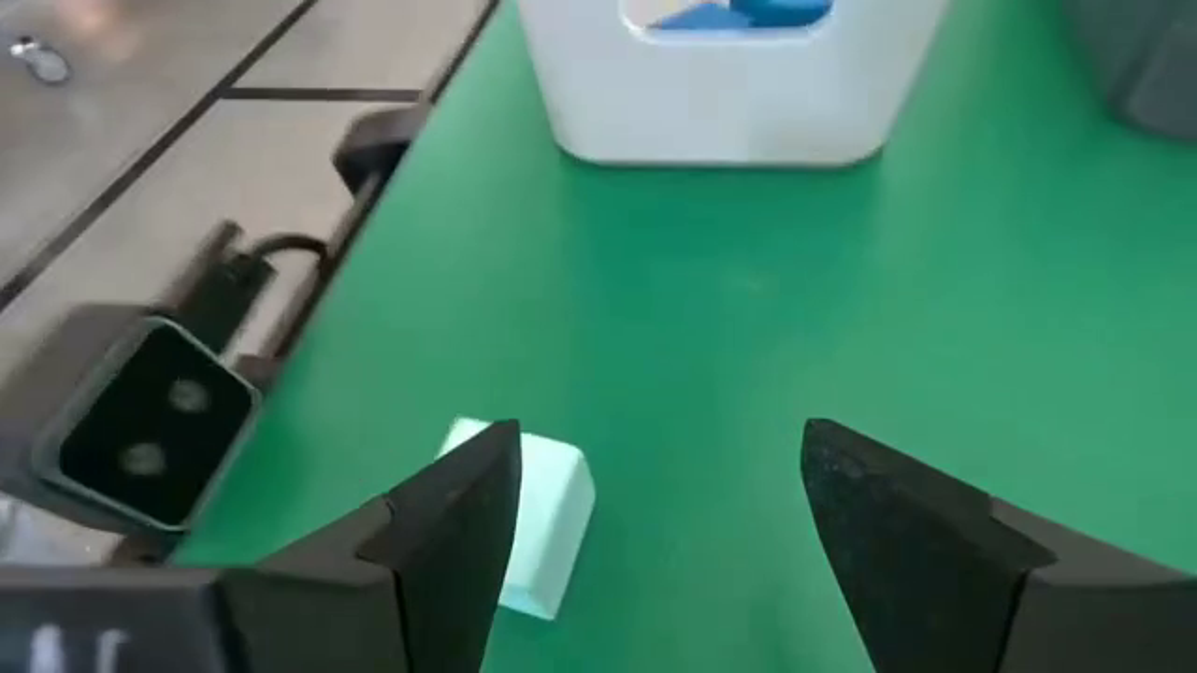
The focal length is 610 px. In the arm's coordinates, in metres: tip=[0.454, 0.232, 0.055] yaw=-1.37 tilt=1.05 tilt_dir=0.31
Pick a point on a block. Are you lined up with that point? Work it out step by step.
Block: pixel (545, 515)
Spot straight below the gripper: (680, 542)
Offset right in the image ≈ -0.028 m
Offset up in the image ≈ -0.001 m
Image right, in the arm's axes = (cos(yaw), sin(yaw)) = (cos(-1.37), sin(-1.37)) = (0.199, -0.980)
Image up, in the arm's axes = (-sin(yaw), cos(yaw)) = (0.980, 0.199)
Move = offset right × image right + offset up × image up = -0.028 × (0.199, -0.980) + (-0.001) × (0.980, 0.199) = (-0.007, 0.027) m
New position = tip + move = (0.454, 0.232) + (-0.007, 0.027) = (0.447, 0.259) m
Length of the move = √((-0.007)² + 0.027²) = 0.028 m
Lined up (within 0.02 m)? 0.028 ≥ 0.02, so no
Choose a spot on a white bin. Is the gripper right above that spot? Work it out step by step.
White bin: pixel (711, 94)
Spot straight below the gripper: (680, 542)
Offset right in the image ≈ 0.022 m
Offset up in the image ≈ 0.120 m
Image right, in the arm's axes = (cos(yaw), sin(yaw)) = (cos(-1.37), sin(-1.37)) = (0.199, -0.980)
Image up, in the arm's axes = (-sin(yaw), cos(yaw)) = (0.980, 0.199)
Move = offset right × image right + offset up × image up = 0.022 × (0.199, -0.980) + 0.120 × (0.980, 0.199) = (0.122, 0.002) m
New position = tip + move = (0.454, 0.232) + (0.122, 0.002) = (0.576, 0.234) m
Length of the move = √(0.122² + 0.002²) = 0.122 m
Lined up (within 0.02 m)? 0.122 ≥ 0.02, so no
